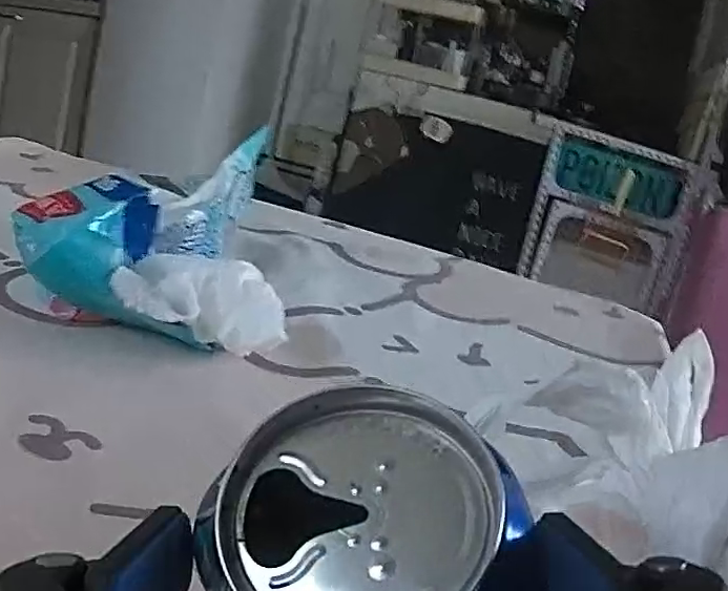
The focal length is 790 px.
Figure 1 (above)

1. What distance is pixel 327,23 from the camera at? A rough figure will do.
2.6 m
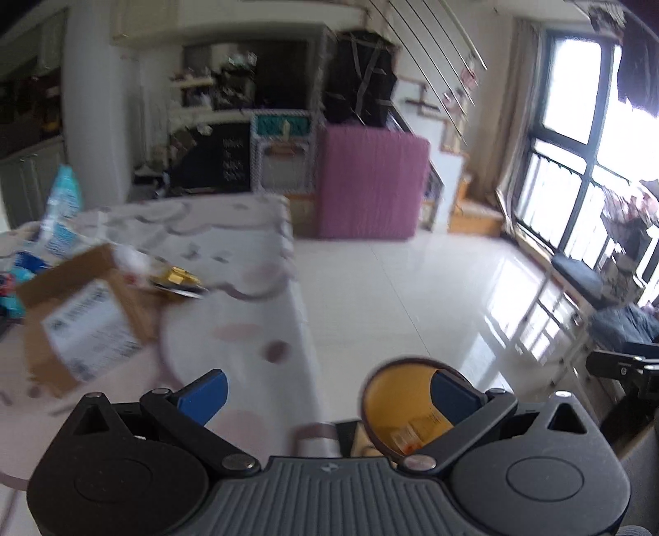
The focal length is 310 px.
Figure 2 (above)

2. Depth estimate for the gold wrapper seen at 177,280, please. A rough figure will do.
0.3 m
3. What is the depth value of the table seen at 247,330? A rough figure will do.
0.3 m
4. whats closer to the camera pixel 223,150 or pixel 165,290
pixel 165,290
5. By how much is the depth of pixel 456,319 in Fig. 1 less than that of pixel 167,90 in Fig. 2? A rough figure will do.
1.1 m
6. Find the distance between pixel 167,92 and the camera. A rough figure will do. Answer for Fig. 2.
1.7 m
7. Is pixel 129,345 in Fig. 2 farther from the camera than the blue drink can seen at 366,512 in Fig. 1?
yes
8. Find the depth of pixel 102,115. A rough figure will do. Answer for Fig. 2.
1.4 m
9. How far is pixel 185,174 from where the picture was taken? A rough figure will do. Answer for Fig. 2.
1.9 m
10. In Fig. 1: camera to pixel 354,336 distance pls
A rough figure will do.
0.5 m
